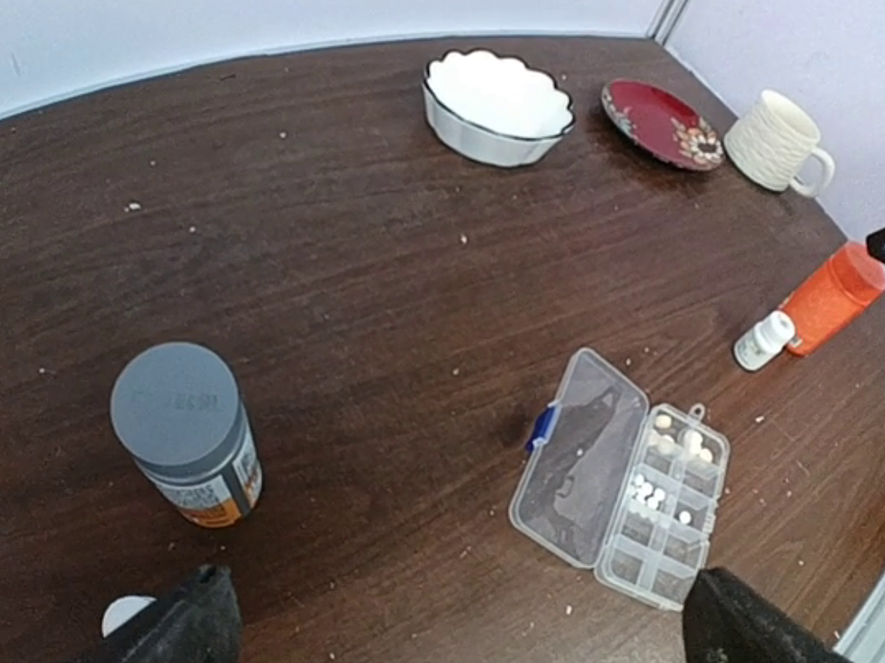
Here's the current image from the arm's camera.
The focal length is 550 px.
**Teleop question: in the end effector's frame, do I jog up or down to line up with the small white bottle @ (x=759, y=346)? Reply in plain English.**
Move the gripper down.

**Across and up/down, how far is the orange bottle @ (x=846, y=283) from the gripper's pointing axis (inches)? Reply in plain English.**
It's 12.1 inches to the right and 1.5 inches down in the gripper's frame.

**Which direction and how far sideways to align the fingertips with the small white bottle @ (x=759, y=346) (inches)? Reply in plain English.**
About 9.2 inches to the right.

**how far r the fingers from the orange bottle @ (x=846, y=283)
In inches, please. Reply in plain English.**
I estimate 16.8 inches.

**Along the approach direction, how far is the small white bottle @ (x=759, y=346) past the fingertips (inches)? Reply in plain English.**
Around 11.4 inches forward.

